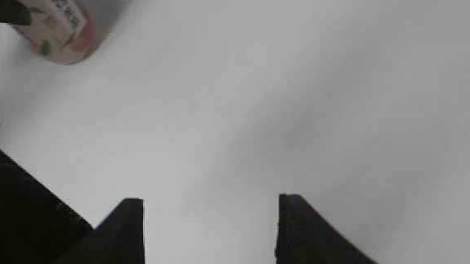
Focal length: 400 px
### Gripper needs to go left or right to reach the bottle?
left

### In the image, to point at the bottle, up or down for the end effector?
up

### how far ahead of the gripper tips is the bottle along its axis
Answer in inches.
10.2 inches

